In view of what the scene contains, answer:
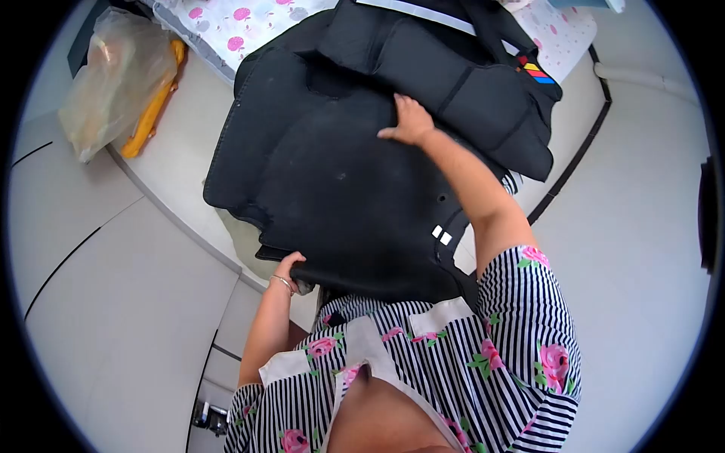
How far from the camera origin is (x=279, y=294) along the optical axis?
0.453 meters

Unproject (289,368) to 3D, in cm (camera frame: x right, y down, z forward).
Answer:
(-9.5, 20.0, 24.2)

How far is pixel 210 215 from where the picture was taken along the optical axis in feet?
3.594

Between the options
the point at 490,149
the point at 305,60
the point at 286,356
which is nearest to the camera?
the point at 286,356

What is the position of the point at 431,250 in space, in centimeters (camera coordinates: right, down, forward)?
(21.5, 11.6, 71.1)

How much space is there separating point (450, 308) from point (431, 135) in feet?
1.034

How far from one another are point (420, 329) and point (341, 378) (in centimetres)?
11.0

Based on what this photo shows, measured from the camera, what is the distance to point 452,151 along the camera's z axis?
38.5cm

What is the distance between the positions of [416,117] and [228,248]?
123.9 cm

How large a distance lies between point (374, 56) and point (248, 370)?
2.313 feet

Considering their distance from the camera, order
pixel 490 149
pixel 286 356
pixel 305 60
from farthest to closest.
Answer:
pixel 490 149
pixel 305 60
pixel 286 356

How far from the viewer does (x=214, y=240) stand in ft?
3.726

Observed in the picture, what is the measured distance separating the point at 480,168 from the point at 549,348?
296 millimetres

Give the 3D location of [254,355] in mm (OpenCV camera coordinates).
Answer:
(-203, 265, 341)

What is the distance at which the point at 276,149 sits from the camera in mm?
570

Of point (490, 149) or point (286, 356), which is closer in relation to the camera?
point (286, 356)

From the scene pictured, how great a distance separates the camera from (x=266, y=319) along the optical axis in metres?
0.405

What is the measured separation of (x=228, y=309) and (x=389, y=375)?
3.430 feet

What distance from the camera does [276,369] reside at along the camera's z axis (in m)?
0.241

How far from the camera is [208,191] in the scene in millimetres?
504

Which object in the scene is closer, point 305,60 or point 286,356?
point 286,356

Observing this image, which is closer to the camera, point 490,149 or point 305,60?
point 305,60

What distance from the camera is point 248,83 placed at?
44.2 cm
